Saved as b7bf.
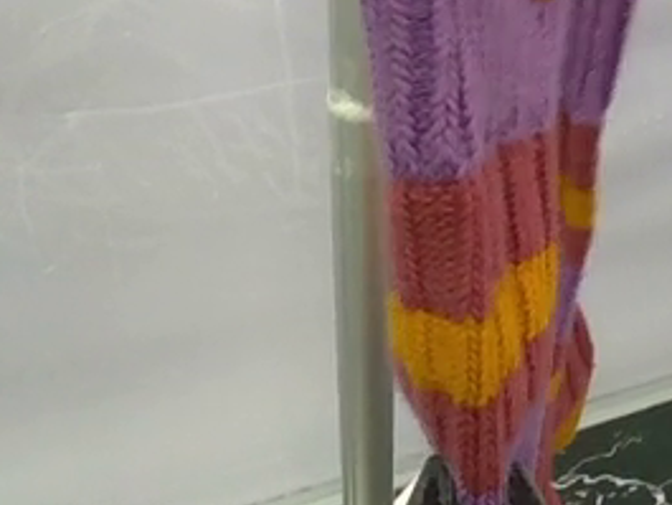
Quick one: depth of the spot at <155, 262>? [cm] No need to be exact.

Approx. 50 cm.

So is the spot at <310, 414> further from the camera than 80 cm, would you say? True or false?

False.

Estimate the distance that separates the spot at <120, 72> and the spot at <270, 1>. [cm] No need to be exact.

Approx. 7 cm.

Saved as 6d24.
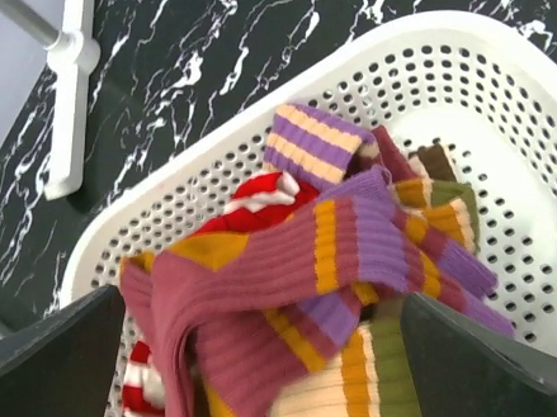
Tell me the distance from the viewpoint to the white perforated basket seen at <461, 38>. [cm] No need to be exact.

Approx. 31 cm.

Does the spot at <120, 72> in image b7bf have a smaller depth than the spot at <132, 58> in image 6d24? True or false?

True.

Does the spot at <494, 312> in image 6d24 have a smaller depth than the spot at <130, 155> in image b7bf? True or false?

True.

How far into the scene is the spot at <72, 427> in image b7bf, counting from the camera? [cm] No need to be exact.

Approx. 53 cm.

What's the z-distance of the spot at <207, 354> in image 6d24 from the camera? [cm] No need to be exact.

Approx. 25 cm.

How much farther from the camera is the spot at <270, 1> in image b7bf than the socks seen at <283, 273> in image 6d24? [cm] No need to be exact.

22 cm.

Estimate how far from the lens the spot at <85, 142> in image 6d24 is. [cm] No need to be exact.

Approx. 54 cm.

